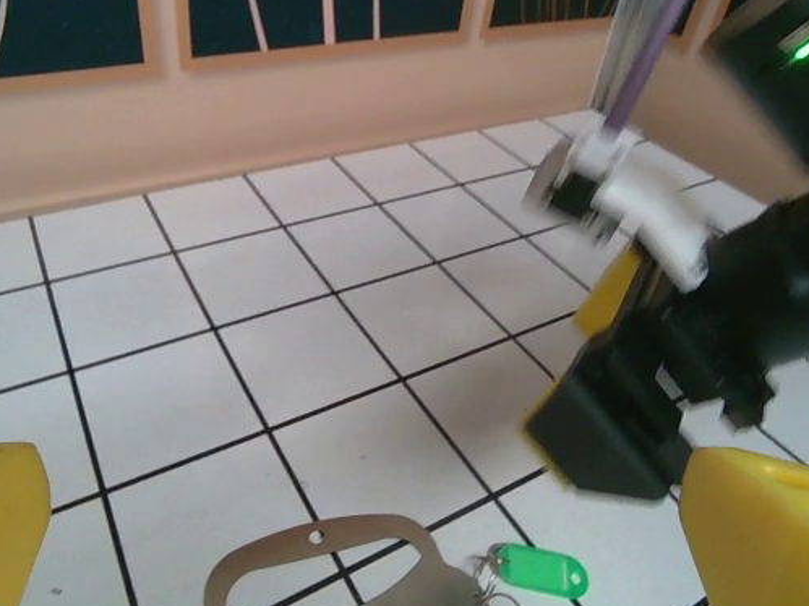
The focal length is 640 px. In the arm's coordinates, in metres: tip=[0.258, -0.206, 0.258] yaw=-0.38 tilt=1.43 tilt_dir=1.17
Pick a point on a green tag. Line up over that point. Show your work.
Green tag: at (550, 572)
Where the gripper would land: below the image
Gap right in the image: about 0.125 m
Gap up in the image: about 0.122 m
Image right, in the arm's axes = (cos(yaw), sin(yaw)) = (cos(-0.38), sin(-0.38)) = (0.929, -0.371)
Image up, in the arm's axes = (-sin(yaw), cos(yaw)) = (0.371, 0.929)
Move = gap right * image right + gap up * image up = 0.125 * (0.929, -0.371) + 0.122 * (0.371, 0.929) = (0.161, 0.067) m
Target = tip + move = (0.258, -0.206) + (0.161, 0.067) = (0.419, -0.139) m
Length of the move = sqrt(0.161^2 + 0.067^2) = 0.174 m
Lined up before moving (within 0.02 m)? 0.174 >= 0.02, so no
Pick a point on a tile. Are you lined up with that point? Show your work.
Tile: at (310, 344)
Where the gripper would land: below the image
Gap right in the image: about -0.012 m
Gap up in the image: about 0.284 m
Image right, in the arm's axes = (cos(yaw), sin(yaw)) = (cos(-0.38), sin(-0.38)) = (0.929, -0.371)
Image up, in the arm's axes = (-sin(yaw), cos(yaw)) = (0.371, 0.929)
Move = gap right * image right + gap up * image up = -0.012 * (0.929, -0.371) + 0.284 * (0.371, 0.929) = (0.094, 0.268) m
Target = tip + move = (0.258, -0.206) + (0.094, 0.268) = (0.352, 0.062) m
Length of the move = sqrt(0.094^2 + 0.268^2) = 0.284 m
Lined up (within 0.02 m)? 0.284 >= 0.02, so no
